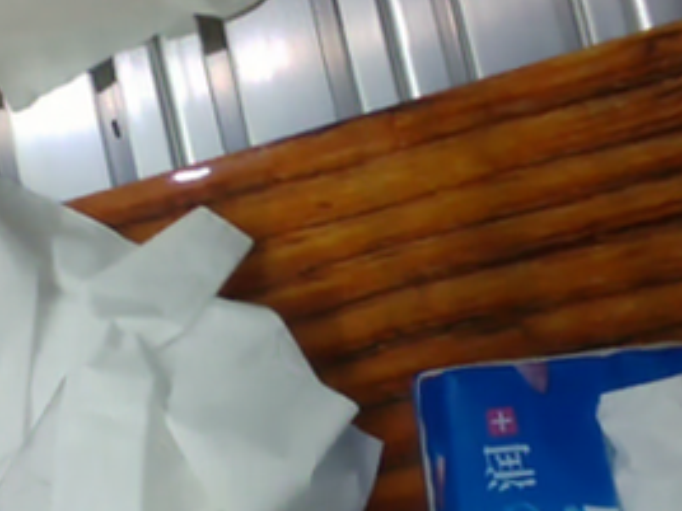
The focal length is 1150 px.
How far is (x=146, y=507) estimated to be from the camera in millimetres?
332

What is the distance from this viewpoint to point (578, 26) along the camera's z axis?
40.3 cm

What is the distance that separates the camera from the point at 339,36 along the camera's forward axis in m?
0.396

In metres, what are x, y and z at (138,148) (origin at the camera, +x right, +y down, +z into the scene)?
(-0.068, -0.036, 0.384)

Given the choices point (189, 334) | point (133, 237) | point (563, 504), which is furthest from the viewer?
point (133, 237)

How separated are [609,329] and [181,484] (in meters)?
0.149

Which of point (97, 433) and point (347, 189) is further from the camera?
point (347, 189)

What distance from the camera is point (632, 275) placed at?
1.280ft

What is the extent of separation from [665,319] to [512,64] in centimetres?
9.8

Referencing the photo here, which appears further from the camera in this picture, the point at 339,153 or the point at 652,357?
the point at 339,153

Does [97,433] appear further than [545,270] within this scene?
No

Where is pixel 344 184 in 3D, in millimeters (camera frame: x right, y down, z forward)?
(1, -24, 387)

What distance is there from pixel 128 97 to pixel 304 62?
6.1 cm

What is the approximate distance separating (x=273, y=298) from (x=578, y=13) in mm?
140

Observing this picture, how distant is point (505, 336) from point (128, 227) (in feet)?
0.423

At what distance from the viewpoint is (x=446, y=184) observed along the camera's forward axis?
1.278 feet

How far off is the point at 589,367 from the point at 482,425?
0.115 ft

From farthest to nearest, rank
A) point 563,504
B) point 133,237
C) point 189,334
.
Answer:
1. point 133,237
2. point 189,334
3. point 563,504

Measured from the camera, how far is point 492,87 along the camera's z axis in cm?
39.6

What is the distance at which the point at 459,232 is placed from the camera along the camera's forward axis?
0.388 metres

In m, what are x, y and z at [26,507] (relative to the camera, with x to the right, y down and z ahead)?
(-0.099, 0.080, 0.352)

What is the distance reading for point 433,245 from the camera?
15.20 inches

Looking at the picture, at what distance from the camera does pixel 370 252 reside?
384 mm
